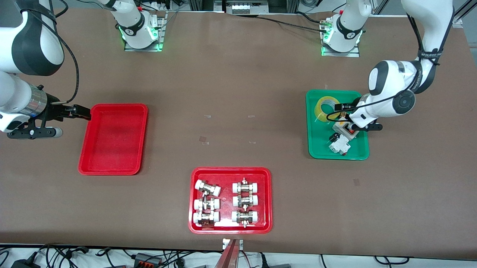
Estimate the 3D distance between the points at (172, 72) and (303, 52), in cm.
68.0
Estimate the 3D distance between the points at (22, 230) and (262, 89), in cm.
118.6
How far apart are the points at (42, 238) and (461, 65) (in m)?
2.091
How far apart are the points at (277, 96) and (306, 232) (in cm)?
62.0
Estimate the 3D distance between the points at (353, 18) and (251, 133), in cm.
67.5
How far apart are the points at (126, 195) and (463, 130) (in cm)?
154.1
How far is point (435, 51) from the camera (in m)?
0.697
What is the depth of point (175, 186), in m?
1.044
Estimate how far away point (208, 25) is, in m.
1.306
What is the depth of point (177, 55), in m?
1.263
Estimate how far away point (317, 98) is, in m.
1.166
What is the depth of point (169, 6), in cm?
221.2
